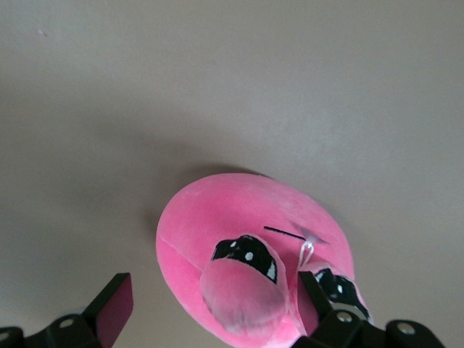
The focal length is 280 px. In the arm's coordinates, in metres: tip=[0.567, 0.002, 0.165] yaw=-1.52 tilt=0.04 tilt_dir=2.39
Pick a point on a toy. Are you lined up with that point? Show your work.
Toy: pixel (222, 273)
Spot straight below the gripper: (215, 277)
Gap right in the picture ≈ 0.006 m
Gap up in the picture ≈ 0.010 m
Picture right, in the arm's axes = (cos(yaw), sin(yaw)) = (cos(-1.52), sin(-1.52)) = (0.051, -0.999)
Picture up, in the arm's axes = (-sin(yaw), cos(yaw)) = (0.999, 0.051)
Move = gap right × picture right + gap up × picture up = 0.006 × (0.051, -0.999) + 0.010 × (0.999, 0.051) = (0.010, -0.005) m
Target = tip + move = (0.567, 0.002) + (0.010, -0.005) = (0.577, -0.003) m
Length of the move = √(0.010² + (-0.005)²) = 0.011 m
Lined up (within 0.02 m)? 0.011 < 0.02, so yes
